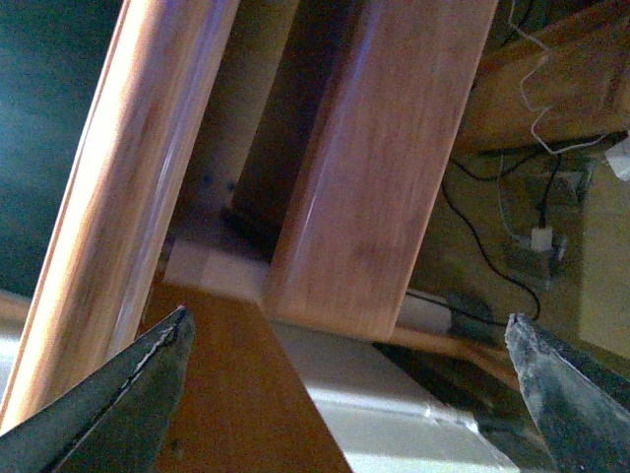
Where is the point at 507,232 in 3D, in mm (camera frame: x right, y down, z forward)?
(457, -24, 928)

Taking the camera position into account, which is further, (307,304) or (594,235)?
(594,235)

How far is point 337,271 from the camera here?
13.7 cm

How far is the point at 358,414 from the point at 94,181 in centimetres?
59.4

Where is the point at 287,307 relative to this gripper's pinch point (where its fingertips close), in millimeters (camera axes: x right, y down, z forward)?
(-18, 1, 34)

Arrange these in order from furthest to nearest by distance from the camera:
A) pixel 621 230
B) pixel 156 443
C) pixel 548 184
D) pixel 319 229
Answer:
pixel 548 184, pixel 621 230, pixel 319 229, pixel 156 443

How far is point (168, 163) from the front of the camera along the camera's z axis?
100mm

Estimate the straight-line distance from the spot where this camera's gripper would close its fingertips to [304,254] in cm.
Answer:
3.9

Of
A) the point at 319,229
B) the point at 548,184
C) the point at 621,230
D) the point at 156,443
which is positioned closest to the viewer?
the point at 156,443

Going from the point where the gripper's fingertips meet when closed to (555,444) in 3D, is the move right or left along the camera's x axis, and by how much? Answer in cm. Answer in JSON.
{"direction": "right", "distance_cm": 4.3}

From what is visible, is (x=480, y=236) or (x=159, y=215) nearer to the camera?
(x=159, y=215)

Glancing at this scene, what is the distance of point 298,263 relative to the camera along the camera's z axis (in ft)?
0.44

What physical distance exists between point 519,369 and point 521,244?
0.89 m

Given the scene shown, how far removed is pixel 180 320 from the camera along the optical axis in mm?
94

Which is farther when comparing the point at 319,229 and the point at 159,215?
the point at 319,229

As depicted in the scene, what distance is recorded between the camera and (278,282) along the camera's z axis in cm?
13.7

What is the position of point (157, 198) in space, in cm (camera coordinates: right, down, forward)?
(-4.0, -1.1, 10.0)

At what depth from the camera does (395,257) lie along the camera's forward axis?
0.14 m

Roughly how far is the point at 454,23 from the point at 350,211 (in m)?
0.07

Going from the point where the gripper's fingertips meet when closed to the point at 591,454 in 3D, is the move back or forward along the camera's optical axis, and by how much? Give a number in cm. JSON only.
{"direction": "back", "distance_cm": 2.7}

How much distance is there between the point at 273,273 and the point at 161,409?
62 mm

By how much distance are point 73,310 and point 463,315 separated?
863 mm

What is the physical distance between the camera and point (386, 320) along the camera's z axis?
14.1 centimetres

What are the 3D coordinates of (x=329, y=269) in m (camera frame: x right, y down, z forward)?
(0.005, 0.009, 0.137)

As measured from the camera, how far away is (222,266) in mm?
135

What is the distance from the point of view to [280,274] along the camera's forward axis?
5.36 inches

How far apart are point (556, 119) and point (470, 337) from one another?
0.48m
